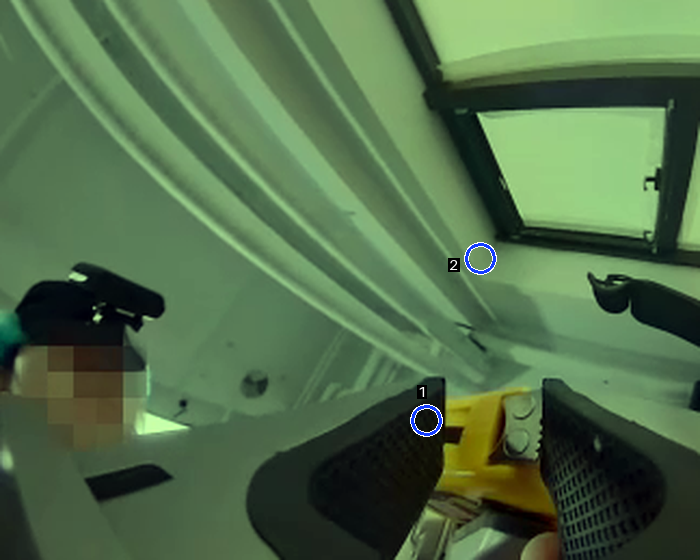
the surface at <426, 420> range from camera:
0.1 m.
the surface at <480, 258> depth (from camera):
1.6 m.
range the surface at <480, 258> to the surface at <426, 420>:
1.6 m.
